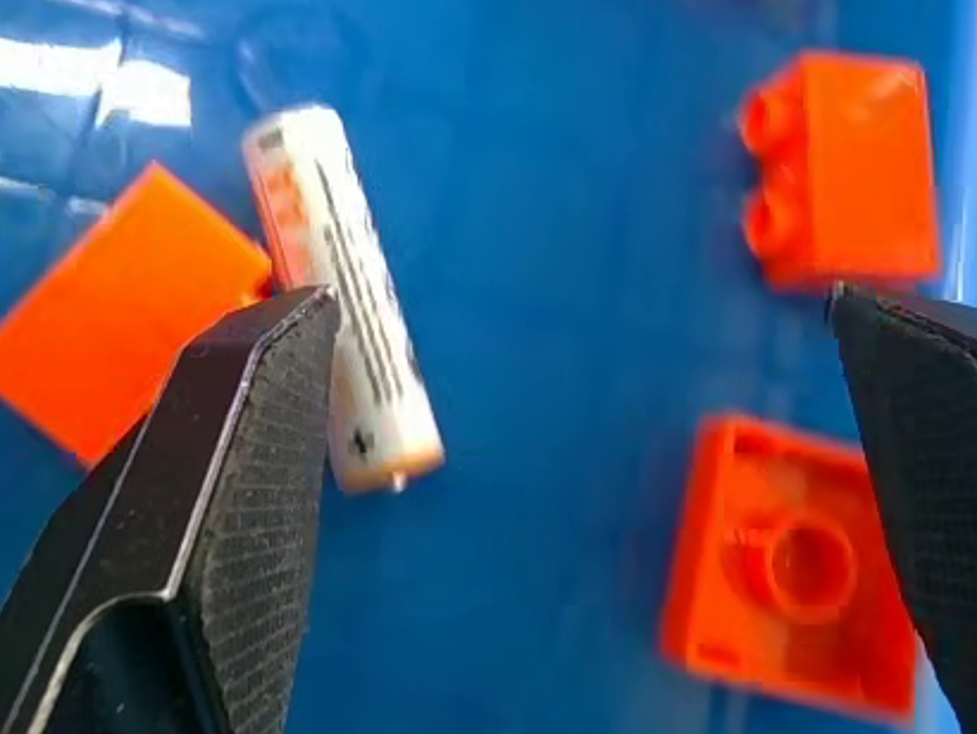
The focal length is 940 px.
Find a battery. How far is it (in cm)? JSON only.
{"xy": [322, 239], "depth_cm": 12.2}
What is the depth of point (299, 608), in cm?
8.0
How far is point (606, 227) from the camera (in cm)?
13.8
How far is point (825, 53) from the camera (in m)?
0.15
